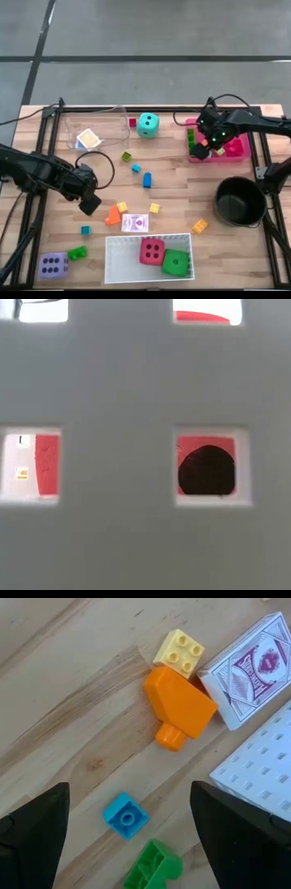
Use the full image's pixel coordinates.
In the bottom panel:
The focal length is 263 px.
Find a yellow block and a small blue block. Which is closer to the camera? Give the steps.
Yellow block: pixel (178, 650), depth ≈ 22.7 cm
Small blue block: pixel (125, 816), depth ≈ 25.3 cm
Compare the depths: 22.7 < 25.3
Closer to the camera: yellow block
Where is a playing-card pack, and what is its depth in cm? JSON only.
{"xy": [252, 667], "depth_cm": 24.5}
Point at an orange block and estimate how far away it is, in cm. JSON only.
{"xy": [179, 707], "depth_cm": 22.7}
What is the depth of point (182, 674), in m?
0.232
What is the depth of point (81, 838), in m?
0.269
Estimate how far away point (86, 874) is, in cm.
28.0
